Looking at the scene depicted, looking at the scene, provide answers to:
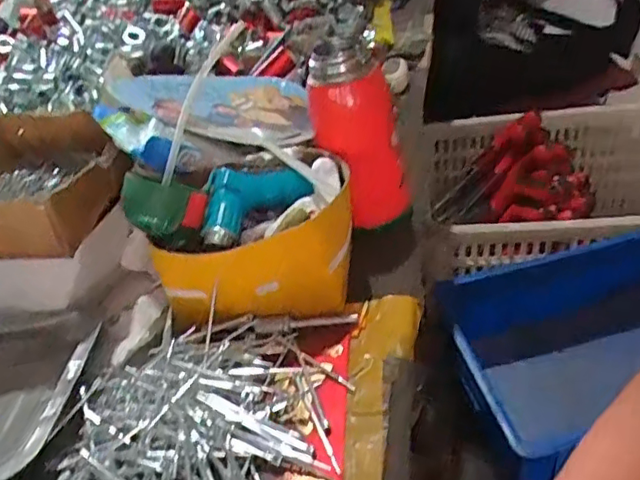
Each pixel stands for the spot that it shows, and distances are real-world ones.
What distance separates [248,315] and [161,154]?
0.535 ft

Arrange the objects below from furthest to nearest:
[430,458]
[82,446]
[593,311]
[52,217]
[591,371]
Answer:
[593,311] > [591,371] > [430,458] > [52,217] > [82,446]

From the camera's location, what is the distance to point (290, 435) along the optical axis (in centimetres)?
40.3

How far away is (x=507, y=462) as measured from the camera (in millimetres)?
867

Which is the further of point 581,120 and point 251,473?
point 581,120

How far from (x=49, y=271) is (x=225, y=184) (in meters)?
0.189

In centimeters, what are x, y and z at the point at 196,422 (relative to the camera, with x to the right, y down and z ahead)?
(-8.6, 12.7, 40.4)

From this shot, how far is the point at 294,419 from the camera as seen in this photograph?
16.68 inches

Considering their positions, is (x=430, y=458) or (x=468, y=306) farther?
(x=468, y=306)

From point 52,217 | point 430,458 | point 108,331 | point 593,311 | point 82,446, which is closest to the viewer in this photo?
point 82,446

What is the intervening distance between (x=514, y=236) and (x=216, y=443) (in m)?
0.814

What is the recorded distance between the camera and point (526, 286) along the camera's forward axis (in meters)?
1.008

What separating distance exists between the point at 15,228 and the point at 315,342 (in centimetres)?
26.6

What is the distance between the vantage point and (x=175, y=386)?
43.2cm

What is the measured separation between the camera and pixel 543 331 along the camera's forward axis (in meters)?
1.110

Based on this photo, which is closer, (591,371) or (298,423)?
(298,423)

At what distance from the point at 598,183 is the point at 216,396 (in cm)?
152.0

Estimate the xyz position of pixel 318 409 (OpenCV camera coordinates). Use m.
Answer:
(-0.001, 0.124, 0.425)

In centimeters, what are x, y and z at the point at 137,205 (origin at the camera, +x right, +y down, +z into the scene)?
(-15.0, -2.9, 47.5)

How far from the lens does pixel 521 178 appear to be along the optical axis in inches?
51.16

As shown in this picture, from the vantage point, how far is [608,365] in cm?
94.1

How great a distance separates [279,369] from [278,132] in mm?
278

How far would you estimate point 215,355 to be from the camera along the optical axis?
462 millimetres
